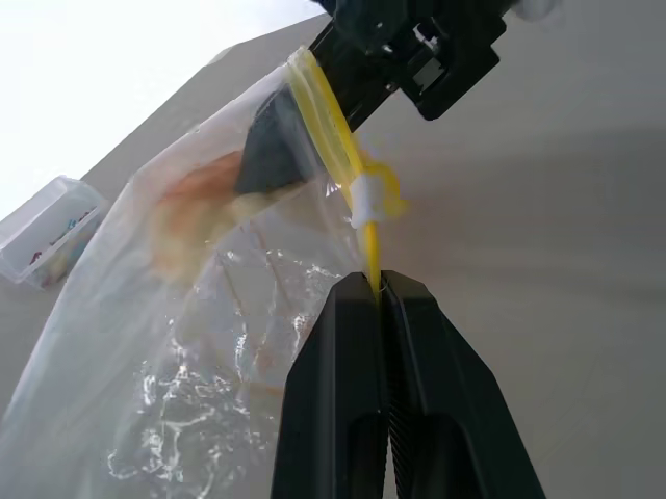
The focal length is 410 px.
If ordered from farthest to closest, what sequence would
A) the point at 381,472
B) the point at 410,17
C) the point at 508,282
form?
the point at 508,282 → the point at 410,17 → the point at 381,472

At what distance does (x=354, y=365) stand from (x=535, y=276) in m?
0.125

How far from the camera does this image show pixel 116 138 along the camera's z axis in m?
0.787

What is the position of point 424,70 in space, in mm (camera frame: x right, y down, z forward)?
(25, -51, 115)

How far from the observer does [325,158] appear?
0.120m

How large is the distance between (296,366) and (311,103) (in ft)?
0.267

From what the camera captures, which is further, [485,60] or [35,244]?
[35,244]

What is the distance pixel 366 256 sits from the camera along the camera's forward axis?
0.321ft

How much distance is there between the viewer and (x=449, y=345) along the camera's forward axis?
0.224 feet

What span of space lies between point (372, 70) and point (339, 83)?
0.013 meters

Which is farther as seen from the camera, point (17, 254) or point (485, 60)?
point (17, 254)

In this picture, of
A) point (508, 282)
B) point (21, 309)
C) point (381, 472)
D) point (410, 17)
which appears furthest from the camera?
point (21, 309)

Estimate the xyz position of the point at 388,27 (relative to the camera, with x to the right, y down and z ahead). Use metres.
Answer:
(0.014, -0.059, 0.107)

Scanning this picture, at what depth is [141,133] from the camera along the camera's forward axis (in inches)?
23.84

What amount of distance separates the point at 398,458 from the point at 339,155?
78 mm

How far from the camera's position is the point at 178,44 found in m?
0.815

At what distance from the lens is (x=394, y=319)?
7.4cm

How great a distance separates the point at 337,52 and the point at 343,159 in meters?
0.038

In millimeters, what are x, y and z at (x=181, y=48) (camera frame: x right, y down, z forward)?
(-307, -411, 822)

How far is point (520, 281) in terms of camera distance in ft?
0.537

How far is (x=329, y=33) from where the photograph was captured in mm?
127

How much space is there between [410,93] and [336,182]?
3.6 cm

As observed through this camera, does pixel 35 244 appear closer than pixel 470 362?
No
